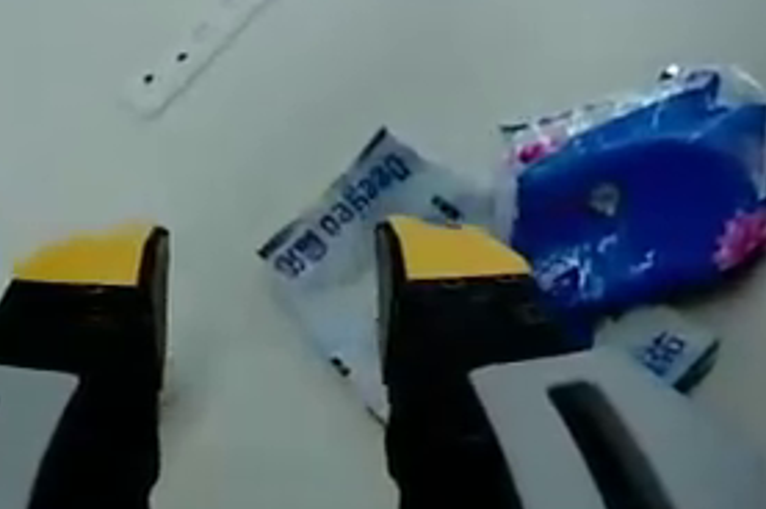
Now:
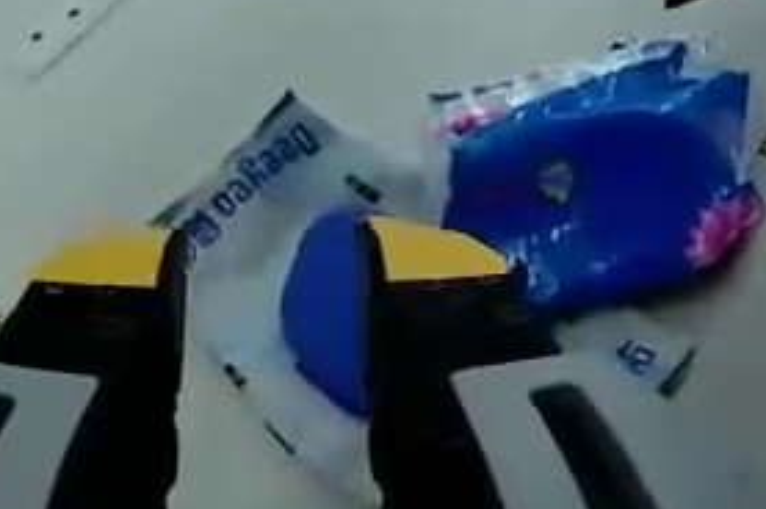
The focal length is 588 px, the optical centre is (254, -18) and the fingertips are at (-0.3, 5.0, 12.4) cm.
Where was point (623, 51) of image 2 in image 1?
[669, 81]
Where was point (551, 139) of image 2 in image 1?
[602, 164]
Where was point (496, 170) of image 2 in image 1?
[555, 191]
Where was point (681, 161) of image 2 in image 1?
[710, 181]
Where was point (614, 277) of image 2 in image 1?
[649, 280]
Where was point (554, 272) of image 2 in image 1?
[601, 275]
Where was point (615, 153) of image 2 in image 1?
[656, 175]
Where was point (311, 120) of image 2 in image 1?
[401, 150]
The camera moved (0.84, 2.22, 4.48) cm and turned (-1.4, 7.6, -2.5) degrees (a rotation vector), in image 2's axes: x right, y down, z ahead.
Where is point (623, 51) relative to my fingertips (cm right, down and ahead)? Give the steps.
In image 1: (669, 81)
Lens distortion: too large to triangulate
Depth by eye ≈ 23.3 cm
Right of the camera ≈ 17.2 cm
Down from the camera ≈ 3.2 cm
Offset = (right, down, depth) − fingertips = (17.2, 3.2, 23.3) − (-0.3, 5.0, 12.4) = (17.5, -1.8, 10.9) cm
If I closed now, would that point be between the fingertips? no
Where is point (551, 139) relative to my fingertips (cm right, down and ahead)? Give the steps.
In image 1: (602, 164)
Lens distortion: too large to triangulate
Depth by eye ≈ 18.7 cm
Right of the camera ≈ 10.7 cm
Down from the camera ≈ 5.7 cm
Offset = (right, down, depth) − fingertips = (10.7, 5.7, 18.7) − (-0.3, 5.0, 12.4) = (11.0, 0.7, 6.3) cm
If I closed now, would that point be between the fingertips? no
